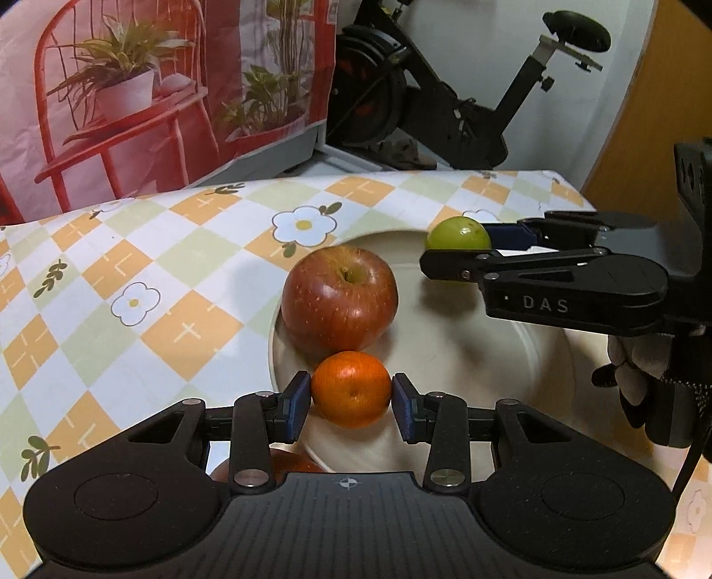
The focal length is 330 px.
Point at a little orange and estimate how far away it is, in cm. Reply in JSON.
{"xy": [351, 388], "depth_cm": 14.0}
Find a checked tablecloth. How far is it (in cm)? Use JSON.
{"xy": [133, 276], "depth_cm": 23.1}
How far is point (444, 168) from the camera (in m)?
1.29
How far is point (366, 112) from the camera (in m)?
1.09
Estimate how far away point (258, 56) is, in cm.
69.7
